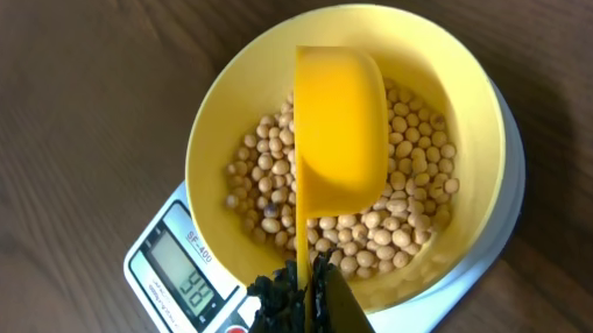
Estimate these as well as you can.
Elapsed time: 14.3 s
How far off is the bowl at (213, 130) from the scoop at (338, 119)? Roughly is fine.
Approx. 8 cm
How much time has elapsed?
The elapsed time is 14.3 s.
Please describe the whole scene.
A pale yellow bowl of round beige beans sits on a white digital scale on a dark wooden surface. A dark gripper at the bottom edge holds a yellow scoop over the beans.
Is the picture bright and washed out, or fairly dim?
Fairly dim.
Need depth of the spot at (411, 177) from the camera. Roughly is fine.
Approx. 16 cm
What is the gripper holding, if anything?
The gripper is holding a yellow scoop by its handle.
